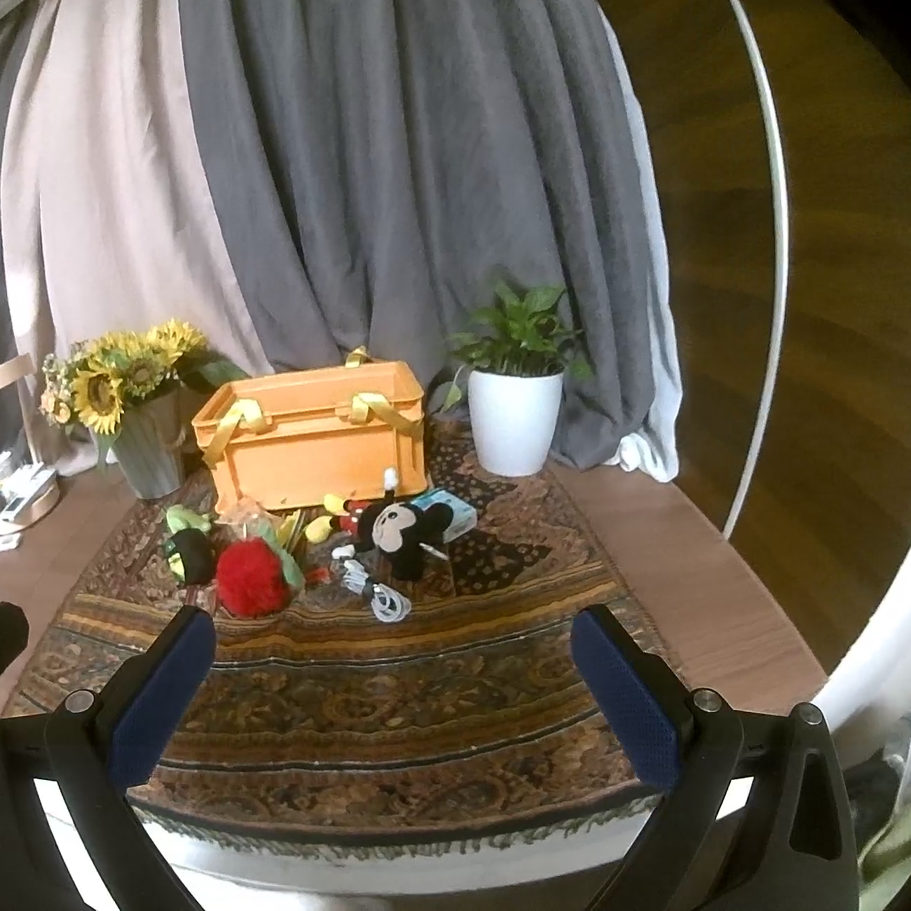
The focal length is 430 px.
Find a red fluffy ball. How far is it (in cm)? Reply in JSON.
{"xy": [252, 586], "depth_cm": 38.6}
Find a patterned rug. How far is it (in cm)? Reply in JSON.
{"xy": [342, 731], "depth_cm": 29.3}
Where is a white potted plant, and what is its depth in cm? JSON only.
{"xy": [521, 349], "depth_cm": 52.9}
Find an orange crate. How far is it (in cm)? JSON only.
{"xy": [322, 432], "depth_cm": 51.8}
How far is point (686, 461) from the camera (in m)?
0.532
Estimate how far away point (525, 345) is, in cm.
51.5
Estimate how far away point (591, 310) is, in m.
0.512
